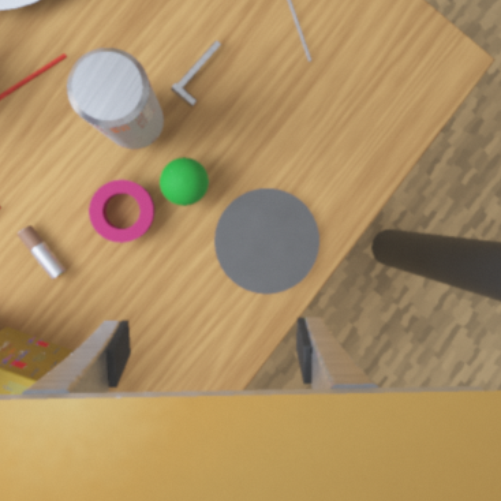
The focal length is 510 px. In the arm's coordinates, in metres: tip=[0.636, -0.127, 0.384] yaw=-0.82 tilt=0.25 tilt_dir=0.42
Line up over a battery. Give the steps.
Battery: pixel (41, 251)
Where the gripper would land: (205, 252)
Offset right in the picture ≈ -0.142 m
Offset up in the picture ≈ 0.005 m
Picture right, in the arm's axes = (cos(yaw), sin(yaw)) = (cos(-0.82), sin(-0.82)) = (0.682, -0.731)
Picture up, in the arm's axes = (-sin(yaw), cos(yaw)) = (0.731, 0.682)
Move = offset right × picture right + offset up × picture up = -0.142 × (0.682, -0.731) + 0.005 × (0.731, 0.682) = (-0.093, 0.107) m
Goal = tip + move = (0.636, -0.127) + (-0.093, 0.107) = (0.543, -0.020) m
Distance to move = √((-0.093)² + 0.107²) = 0.142 m
Lined up before the move (within 0.02 m)? 0.142 ≥ 0.02, so no
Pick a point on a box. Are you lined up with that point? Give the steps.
Box: pixel (4, 365)
Where the gripper would land: (205, 252)
Offset right in the picture ≈ -0.150 m
Offset up in the picture ≈ -0.072 m
Picture right, in the arm's axes = (cos(yaw), sin(yaw)) = (cos(-0.82), sin(-0.82)) = (0.682, -0.731)
Picture up, in the arm's axes = (-sin(yaw), cos(yaw)) = (0.731, 0.682)
Move = offset right × picture right + offset up × picture up = -0.150 × (0.682, -0.731) + (-0.072) × (0.731, 0.682) = (-0.155, 0.061) m
Goal = tip + move = (0.636, -0.127) + (-0.155, 0.061) = (0.481, -0.066) m
Distance to move = √((-0.155)² + 0.061²) = 0.167 m
Lined up (within 0.02 m)? 0.167 ≥ 0.02, so no
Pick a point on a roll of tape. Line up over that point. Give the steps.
Roll of tape: pixel (103, 202)
Where the gripper would land: (205, 252)
Offset right in the picture ≈ -0.089 m
Offset up in the picture ≈ 0.047 m
Picture right, in the arm's axes = (cos(yaw), sin(yaw)) = (cos(-0.82), sin(-0.82)) = (0.682, -0.731)
Picture up, in the arm's axes = (-sin(yaw), cos(yaw)) = (0.731, 0.682)
Move = offset right × picture right + offset up × picture up = -0.089 × (0.682, -0.731) + 0.047 × (0.731, 0.682) = (-0.026, 0.097) m
Goal = tip + move = (0.636, -0.127) + (-0.026, 0.097) = (0.610, -0.030) m
Distance to move = √((-0.026)² + 0.097²) = 0.100 m
Lined up before the move (within 0.02 m)? 0.100 ≥ 0.02, so no
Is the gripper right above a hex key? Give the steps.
Hex key: pixel (193, 74)
Where the gripper would land: (205, 252)
Offset right in the picture ≈ -0.010 m
Offset up in the picture ≈ 0.162 m
Picture right, in the arm's axes = (cos(yaw), sin(yaw)) = (cos(-0.82), sin(-0.82)) = (0.682, -0.731)
Picture up, in the arm's axes = (-sin(yaw), cos(yaw)) = (0.731, 0.682)
Move = offset right × picture right + offset up × picture up = -0.010 × (0.682, -0.731) + 0.162 × (0.731, 0.682) = (0.112, 0.118) m
Goal = tip + move = (0.636, -0.127) + (0.112, 0.118) = (0.748, -0.009) m
Distance to move = √(0.112² + 0.118²) = 0.163 m
Lined up (within 0.02 m)? 0.163 ≥ 0.02, so no
